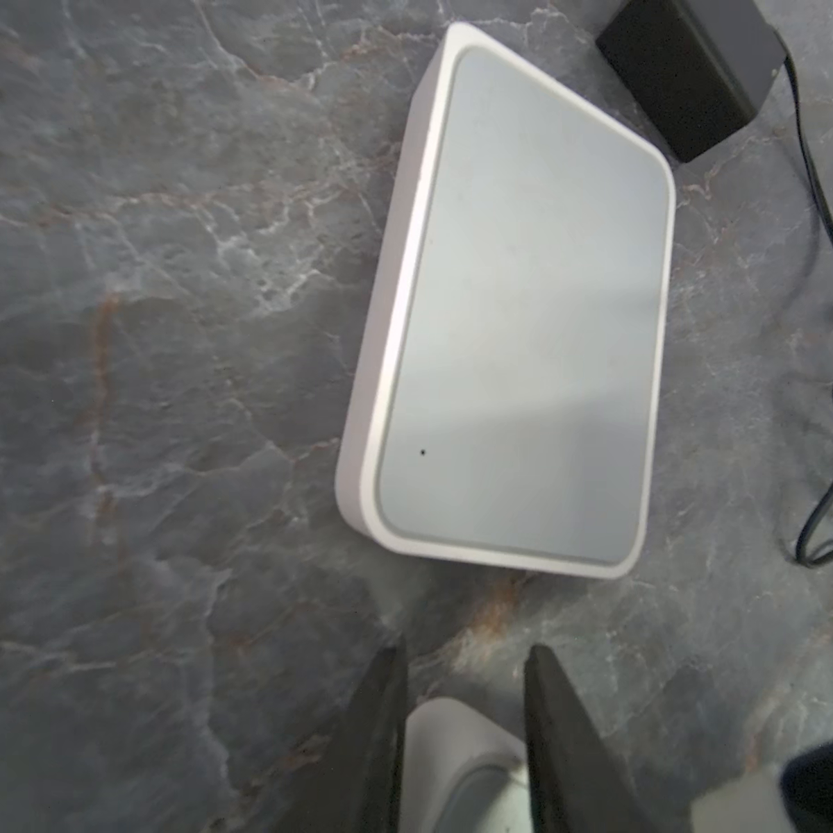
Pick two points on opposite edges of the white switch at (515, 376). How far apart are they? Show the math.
Real size ≈ 10.3 cm
Opposite edges: (477, 563), (574, 93)
Size in pixels = √((574 - 477)² + (563 - 93)²) = 480 px
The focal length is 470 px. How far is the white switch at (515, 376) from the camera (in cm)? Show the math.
Depth = focal length × real size / size in pixels = 470 × 10.3 / 480 = 10.1 cm
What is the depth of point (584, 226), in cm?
11.0
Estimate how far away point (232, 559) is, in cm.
9.2
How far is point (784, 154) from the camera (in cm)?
19.2
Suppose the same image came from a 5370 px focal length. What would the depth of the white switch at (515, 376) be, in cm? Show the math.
Depth = focal length × real size / size in pixels = 5370 × 10.3 / 480 = 115.2 cm
